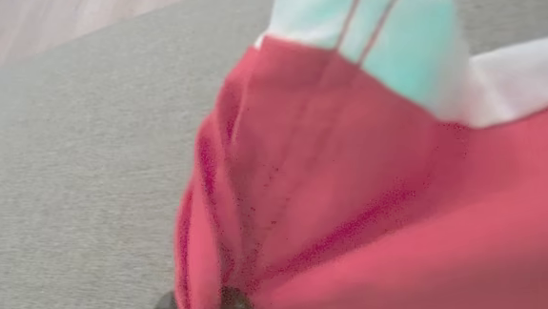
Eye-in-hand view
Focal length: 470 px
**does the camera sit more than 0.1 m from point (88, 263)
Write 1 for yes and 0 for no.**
1

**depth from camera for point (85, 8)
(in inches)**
about 51 in

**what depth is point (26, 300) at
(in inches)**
about 8 in

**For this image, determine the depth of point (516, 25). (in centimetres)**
about 18 cm

